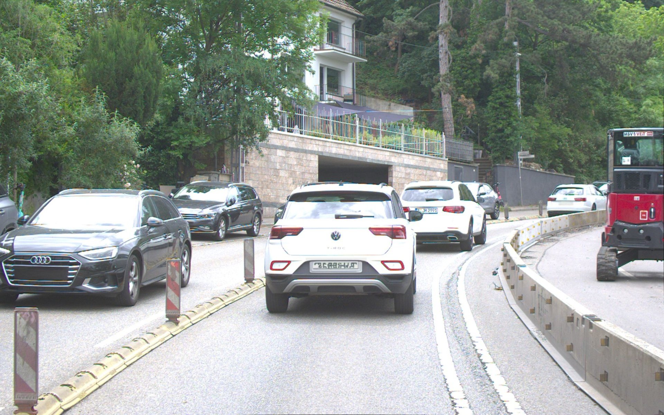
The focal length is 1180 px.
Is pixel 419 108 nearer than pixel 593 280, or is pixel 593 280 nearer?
pixel 593 280

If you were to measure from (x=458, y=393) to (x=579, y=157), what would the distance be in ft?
213

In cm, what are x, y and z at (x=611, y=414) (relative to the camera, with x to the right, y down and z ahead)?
(195, 145, 820)

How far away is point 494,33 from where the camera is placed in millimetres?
69793

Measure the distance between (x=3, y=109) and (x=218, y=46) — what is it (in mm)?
17543

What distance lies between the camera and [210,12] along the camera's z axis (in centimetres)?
3987

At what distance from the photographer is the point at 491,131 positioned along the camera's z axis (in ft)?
232

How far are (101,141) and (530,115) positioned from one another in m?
37.9

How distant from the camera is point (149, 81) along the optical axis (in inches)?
1241

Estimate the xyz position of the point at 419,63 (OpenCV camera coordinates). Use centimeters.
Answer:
(550, -851, 7272)

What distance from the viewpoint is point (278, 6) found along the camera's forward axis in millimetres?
38574

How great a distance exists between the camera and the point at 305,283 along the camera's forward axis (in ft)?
43.2

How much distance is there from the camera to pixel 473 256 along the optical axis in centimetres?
2582

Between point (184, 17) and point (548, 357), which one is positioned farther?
point (184, 17)

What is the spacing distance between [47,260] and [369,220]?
4.12 metres

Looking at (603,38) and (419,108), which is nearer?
(603,38)

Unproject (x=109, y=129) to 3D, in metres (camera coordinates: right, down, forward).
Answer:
(-5.49, -1.81, 29.48)

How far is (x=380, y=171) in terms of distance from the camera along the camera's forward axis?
193 feet

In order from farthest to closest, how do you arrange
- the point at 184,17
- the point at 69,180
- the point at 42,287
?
1. the point at 184,17
2. the point at 69,180
3. the point at 42,287

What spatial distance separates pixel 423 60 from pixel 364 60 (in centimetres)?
437

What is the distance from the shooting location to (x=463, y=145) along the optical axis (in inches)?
2325

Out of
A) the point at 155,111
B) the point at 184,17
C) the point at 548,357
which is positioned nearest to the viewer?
the point at 548,357

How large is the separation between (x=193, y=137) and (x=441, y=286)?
69.7 feet
